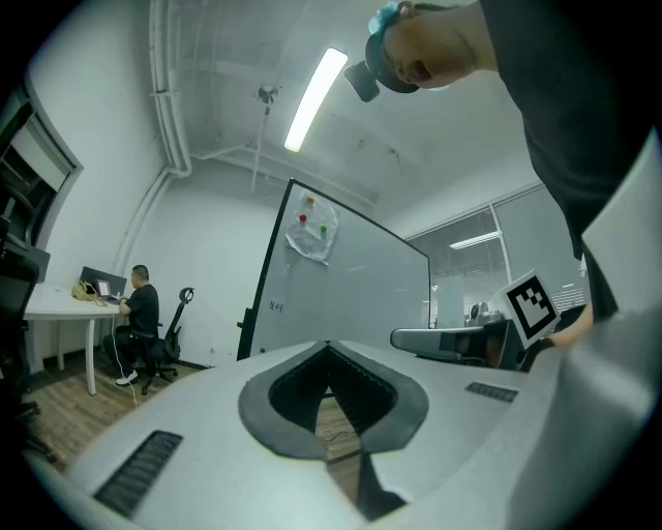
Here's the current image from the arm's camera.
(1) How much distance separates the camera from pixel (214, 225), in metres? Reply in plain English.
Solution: From the lens, pixel (214, 225) is about 2.060 m away.
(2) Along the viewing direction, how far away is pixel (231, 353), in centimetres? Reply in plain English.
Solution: Pixel (231, 353) lies at roughly 186.4 cm from the camera.
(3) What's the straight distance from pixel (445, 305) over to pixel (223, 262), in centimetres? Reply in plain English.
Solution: Pixel (445, 305) and pixel (223, 262) are 304.6 cm apart.
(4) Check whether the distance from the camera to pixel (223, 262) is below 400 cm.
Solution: yes
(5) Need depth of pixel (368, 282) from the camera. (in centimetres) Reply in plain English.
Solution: The depth of pixel (368, 282) is 77.4 cm.
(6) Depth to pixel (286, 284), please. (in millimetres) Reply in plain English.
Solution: Measured from the camera, pixel (286, 284) is 554 mm away.
